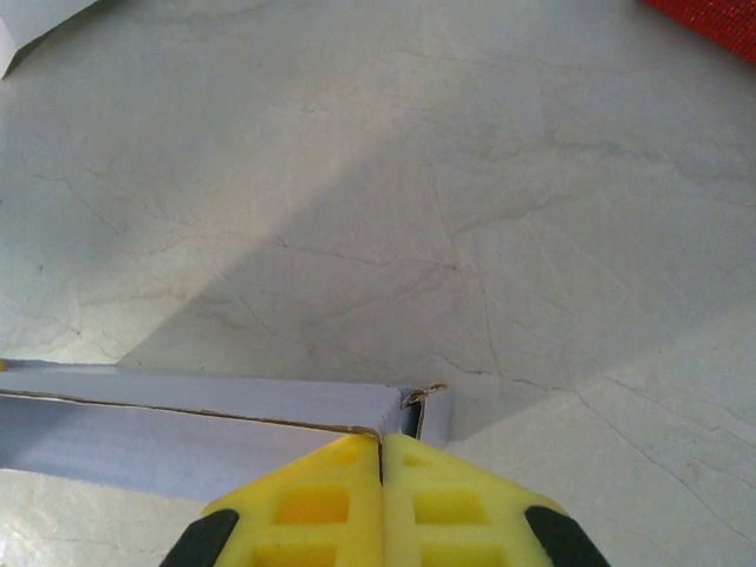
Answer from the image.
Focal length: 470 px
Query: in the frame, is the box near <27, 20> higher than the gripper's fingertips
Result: Yes.
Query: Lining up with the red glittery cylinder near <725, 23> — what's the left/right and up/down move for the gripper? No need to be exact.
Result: 6 inches to the right and 3 inches up, roughly.
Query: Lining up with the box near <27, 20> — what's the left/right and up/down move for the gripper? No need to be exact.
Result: 9 inches to the left and 4 inches up, roughly.
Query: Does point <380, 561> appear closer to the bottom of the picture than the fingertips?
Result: Yes.
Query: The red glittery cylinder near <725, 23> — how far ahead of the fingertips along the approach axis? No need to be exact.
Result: It's 6 inches.
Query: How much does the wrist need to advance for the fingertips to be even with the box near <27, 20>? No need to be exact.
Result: Estimated 11 inches.
